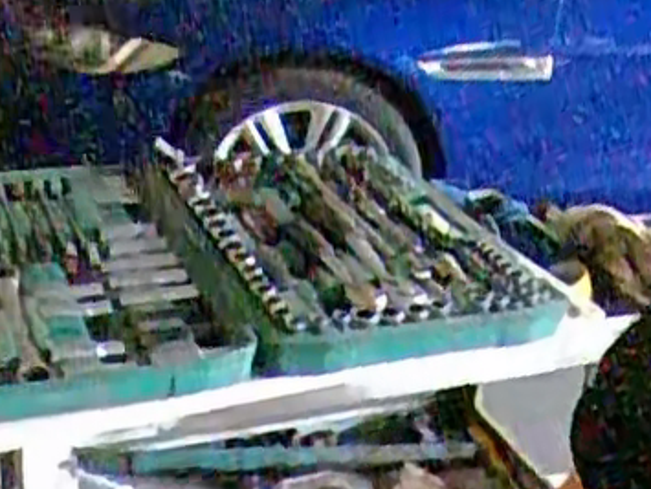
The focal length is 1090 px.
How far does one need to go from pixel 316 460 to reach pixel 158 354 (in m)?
0.567

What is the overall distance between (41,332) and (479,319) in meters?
0.417

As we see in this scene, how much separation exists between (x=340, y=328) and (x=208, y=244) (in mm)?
187

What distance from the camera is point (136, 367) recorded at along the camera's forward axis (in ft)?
3.069

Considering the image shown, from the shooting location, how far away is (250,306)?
1008mm

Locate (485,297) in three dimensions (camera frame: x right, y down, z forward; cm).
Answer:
(15.5, 5.2, 106.2)

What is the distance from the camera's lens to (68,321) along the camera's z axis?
1024 millimetres

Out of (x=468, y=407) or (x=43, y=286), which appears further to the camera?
(x=468, y=407)

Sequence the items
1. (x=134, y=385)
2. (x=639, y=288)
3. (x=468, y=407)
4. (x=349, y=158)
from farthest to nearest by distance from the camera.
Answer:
(x=468, y=407) > (x=349, y=158) > (x=639, y=288) > (x=134, y=385)

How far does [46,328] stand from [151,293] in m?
0.105

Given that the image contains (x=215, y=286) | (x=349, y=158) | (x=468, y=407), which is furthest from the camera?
(x=468, y=407)

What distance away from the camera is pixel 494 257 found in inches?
45.37

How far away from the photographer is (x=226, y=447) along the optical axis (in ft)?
4.810

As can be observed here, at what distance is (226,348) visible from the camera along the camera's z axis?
953mm

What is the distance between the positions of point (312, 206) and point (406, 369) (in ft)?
0.885

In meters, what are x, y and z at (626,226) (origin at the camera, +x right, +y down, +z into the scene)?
(0.355, -0.021, 1.297)

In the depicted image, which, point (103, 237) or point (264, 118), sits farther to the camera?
point (264, 118)

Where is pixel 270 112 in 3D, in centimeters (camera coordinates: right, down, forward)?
(-12.6, -30.1, 247.9)

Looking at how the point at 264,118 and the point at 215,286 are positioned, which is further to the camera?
the point at 264,118

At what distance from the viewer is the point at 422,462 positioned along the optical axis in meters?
1.536

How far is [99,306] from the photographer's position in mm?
1032

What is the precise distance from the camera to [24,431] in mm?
903
